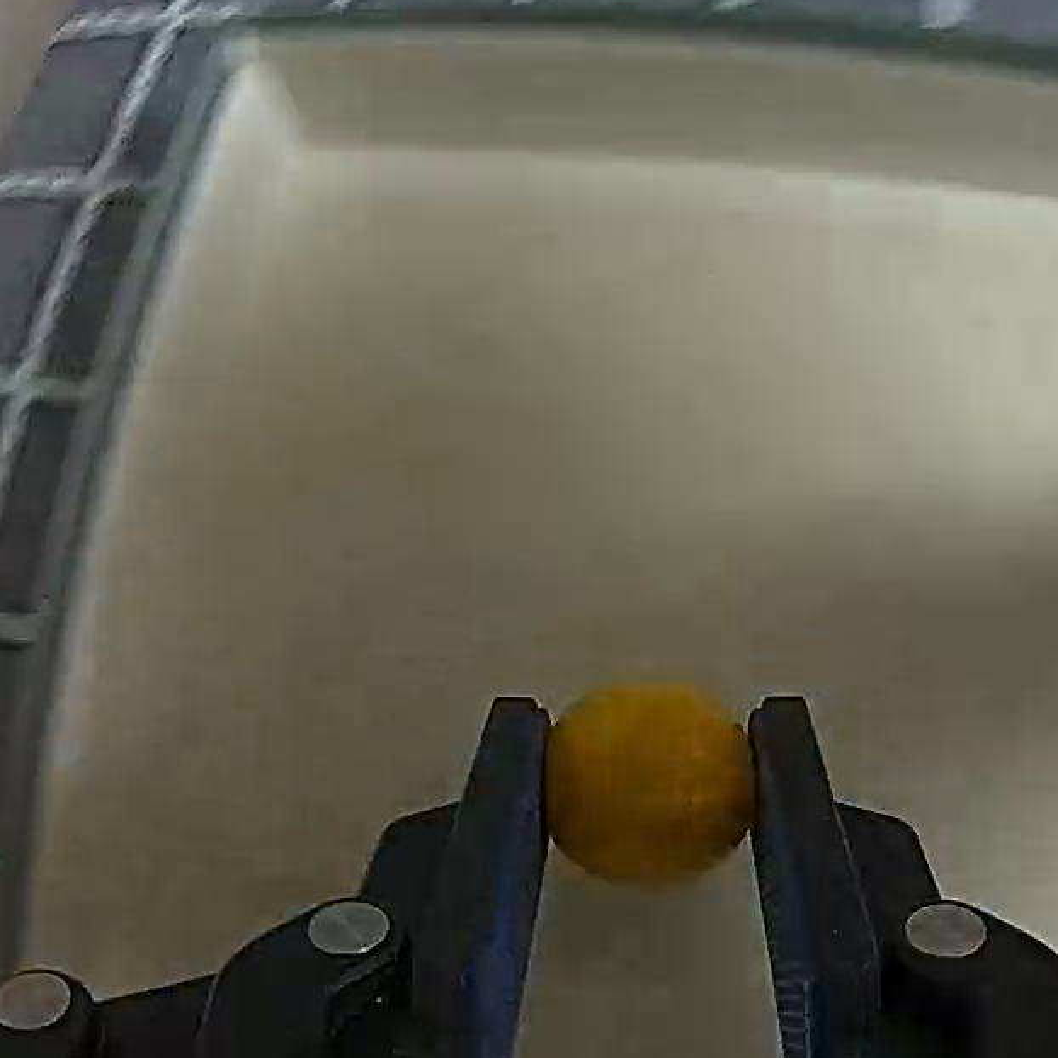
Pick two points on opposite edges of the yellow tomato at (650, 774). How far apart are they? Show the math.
Real size ≈ 2.3 cm
Endpoints: (650, 682), (650, 887)
Size in pixels = 887 − 682 = 205 px
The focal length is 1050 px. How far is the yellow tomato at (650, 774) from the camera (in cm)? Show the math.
Distance = focal length × real size ÷ size in pixels = 1050 × 2.3 ÷ 205 = 11.8 cm
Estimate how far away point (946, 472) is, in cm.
15.1
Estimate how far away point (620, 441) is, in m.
0.15
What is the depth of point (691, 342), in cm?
16.0
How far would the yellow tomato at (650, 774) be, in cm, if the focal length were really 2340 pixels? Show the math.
Distance = focal length × real size ÷ size in pixels = 2340 × 2.3 ÷ 205 = 26.3 cm
